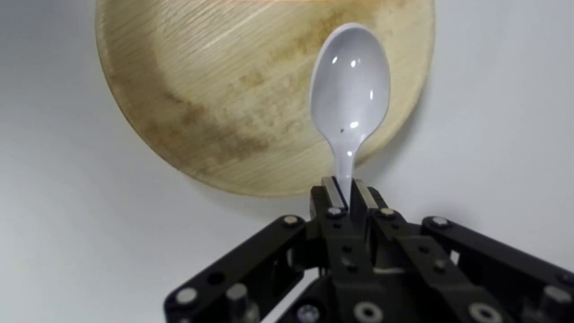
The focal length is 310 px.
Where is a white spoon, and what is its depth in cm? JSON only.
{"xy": [351, 98], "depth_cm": 16.4}
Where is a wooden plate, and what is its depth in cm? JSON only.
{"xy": [197, 147], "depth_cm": 24.5}
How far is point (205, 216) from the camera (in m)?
0.310
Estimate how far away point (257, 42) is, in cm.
25.3
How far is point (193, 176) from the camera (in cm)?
23.9
